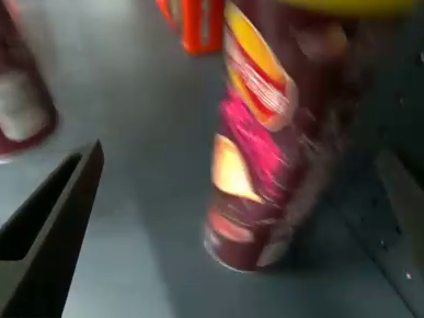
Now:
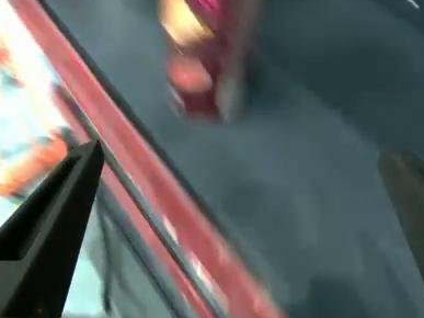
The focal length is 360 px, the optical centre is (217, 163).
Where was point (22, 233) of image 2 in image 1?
on the gripper
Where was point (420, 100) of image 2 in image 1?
out of view
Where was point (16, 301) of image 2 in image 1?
on the gripper
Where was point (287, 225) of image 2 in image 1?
out of view
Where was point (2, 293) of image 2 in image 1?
on the gripper
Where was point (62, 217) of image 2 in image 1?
on the gripper
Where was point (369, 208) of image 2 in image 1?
out of view
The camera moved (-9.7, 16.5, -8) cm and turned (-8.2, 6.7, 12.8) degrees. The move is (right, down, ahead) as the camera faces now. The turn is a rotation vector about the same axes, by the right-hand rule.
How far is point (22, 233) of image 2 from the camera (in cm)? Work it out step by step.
Match in image 1: it moves with the camera, so can't triangulate
Depth by eye ~ 8.5 cm
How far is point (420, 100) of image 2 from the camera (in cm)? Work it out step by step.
Match in image 1: out of view, so can't triangulate
Depth by eye ~ 32.7 cm
